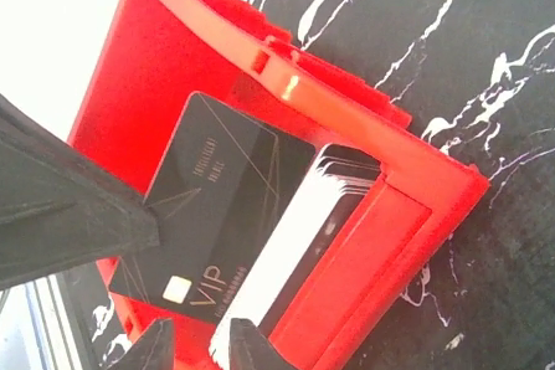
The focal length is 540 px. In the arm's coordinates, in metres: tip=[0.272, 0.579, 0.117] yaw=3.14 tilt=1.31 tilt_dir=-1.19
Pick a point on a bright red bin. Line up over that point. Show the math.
Bright red bin: pixel (200, 19)
Spot straight below the gripper: (351, 339)
Offset right in the image ≈ -0.016 m
Offset up in the image ≈ 0.116 m
Image right, in the arm's axes = (cos(yaw), sin(yaw)) = (cos(3.14), sin(3.14)) = (-1.000, 0.002)
Image up, in the arm's axes = (-sin(yaw), cos(yaw)) = (-0.002, -1.000)
Move = offset right × image right + offset up × image up = -0.016 × (-1.000, 0.002) + 0.116 × (-0.002, -1.000) = (0.016, -0.116) m
Goal = tip + move = (0.272, 0.579) + (0.016, -0.116) = (0.288, 0.463) m
Distance to move = √(0.016² + (-0.116)²) = 0.117 m
Lined up before the move (within 0.02 m)? 0.117 ≥ 0.02, so no
